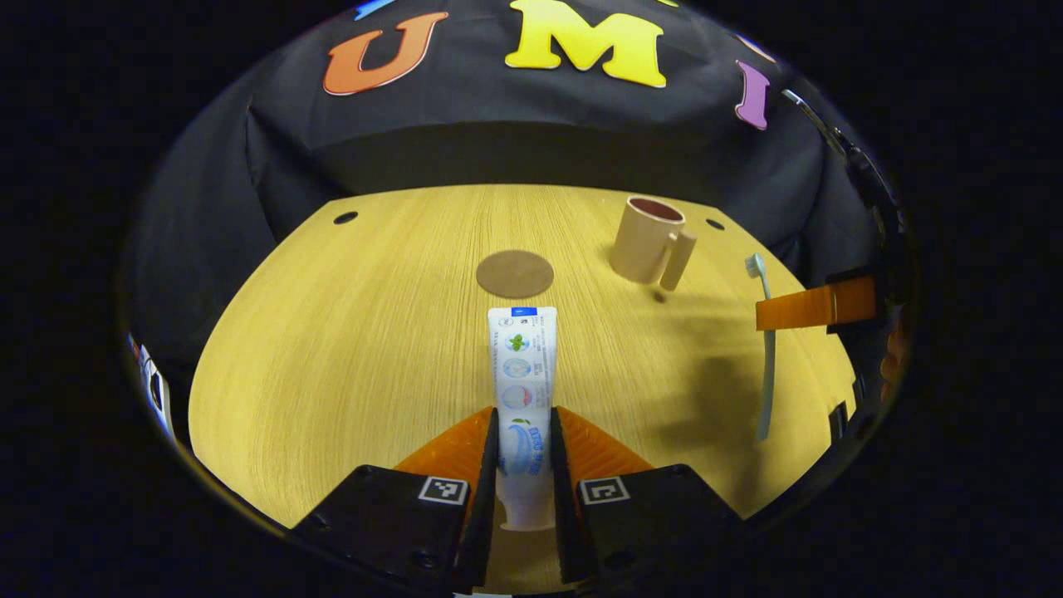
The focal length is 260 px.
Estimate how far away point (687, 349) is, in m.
0.219
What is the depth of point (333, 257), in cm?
28.8
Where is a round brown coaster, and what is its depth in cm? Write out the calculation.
Location: (515, 272)
Endpoints: (476, 274), (552, 274)
Span in pixels = 552 − 476 = 76 px
Physical span ≈ 8.2 cm
Depth = focal length × physical span ÷ span in pixels = 260 × 8.2 ÷ 76 = 28.1 cm
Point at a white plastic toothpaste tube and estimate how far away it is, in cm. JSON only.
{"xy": [521, 326], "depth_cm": 14.0}
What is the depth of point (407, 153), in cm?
40.7
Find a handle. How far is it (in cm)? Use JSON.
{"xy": [684, 239], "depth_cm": 20.9}
